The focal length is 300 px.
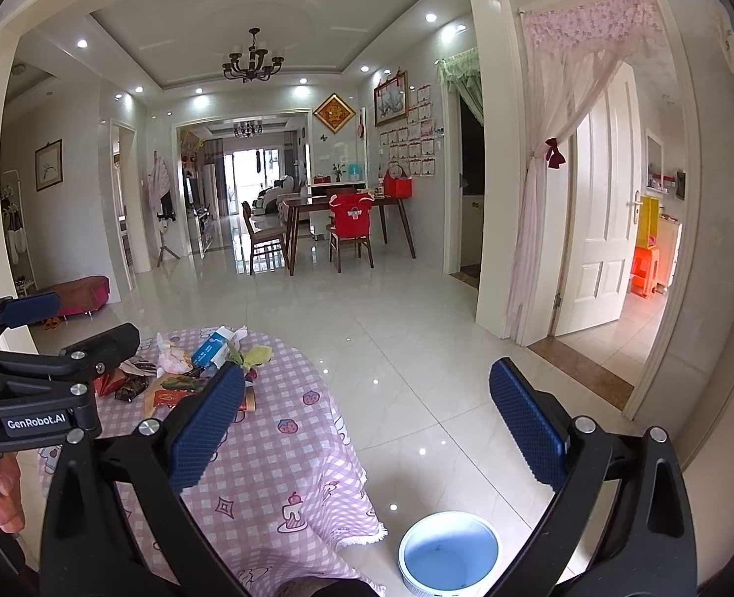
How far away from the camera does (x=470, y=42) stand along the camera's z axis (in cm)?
178.7

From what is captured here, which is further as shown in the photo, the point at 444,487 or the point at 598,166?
the point at 598,166

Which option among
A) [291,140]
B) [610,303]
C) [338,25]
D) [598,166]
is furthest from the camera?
[291,140]

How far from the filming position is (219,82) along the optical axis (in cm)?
300.3

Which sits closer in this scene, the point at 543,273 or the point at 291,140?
the point at 543,273

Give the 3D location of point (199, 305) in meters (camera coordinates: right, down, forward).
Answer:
(-1.470, 0.079, 2.393)

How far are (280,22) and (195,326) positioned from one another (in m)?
2.905

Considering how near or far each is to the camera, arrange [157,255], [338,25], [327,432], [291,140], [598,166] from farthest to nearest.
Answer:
[291,140], [157,255], [338,25], [598,166], [327,432]

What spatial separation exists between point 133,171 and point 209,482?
164.60 inches

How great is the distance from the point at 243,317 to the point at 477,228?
2301 millimetres

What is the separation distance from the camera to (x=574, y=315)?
1.682 metres

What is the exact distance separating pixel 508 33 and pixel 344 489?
6.589 ft

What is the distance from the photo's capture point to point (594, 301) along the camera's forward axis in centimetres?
167.5

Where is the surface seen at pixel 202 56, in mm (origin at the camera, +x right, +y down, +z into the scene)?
(-1883, -2682, 2228)

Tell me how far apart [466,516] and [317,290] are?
2235 mm

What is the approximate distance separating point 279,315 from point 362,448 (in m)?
1.355

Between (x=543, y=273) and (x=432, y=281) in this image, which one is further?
(x=432, y=281)

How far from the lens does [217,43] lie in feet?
6.754

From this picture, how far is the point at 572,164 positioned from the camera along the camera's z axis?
1318 mm

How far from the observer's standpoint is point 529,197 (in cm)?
137.7

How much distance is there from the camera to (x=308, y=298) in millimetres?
2462

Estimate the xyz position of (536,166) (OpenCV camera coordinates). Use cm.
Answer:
(88.9, -67.1, 130.1)

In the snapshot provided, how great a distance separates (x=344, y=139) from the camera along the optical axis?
4.140 m
